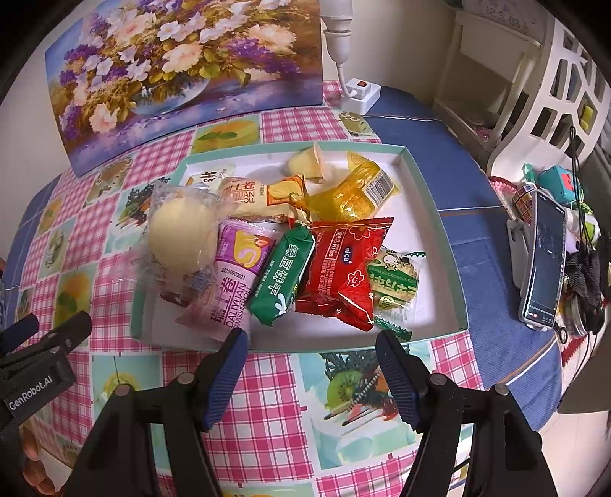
Input: Nearer to camera: the surface at (x=283, y=385), or the surface at (x=172, y=256)?
Output: The surface at (x=172, y=256).
Input: Nearer to camera: the surface at (x=205, y=122), or the surface at (x=343, y=249)?
Output: The surface at (x=343, y=249).
Input: Nearer to camera: the surface at (x=359, y=197), or the surface at (x=222, y=100)?
Output: The surface at (x=359, y=197).
Input: Find the distance between the surface at (x=303, y=125) and the camera. Give it in centimetres.
Output: 32.4cm.
Input: I'd like to know the distance between the surface at (x=222, y=100) and the surface at (x=205, y=122). Give it in centimetres.
Output: 5.4cm.
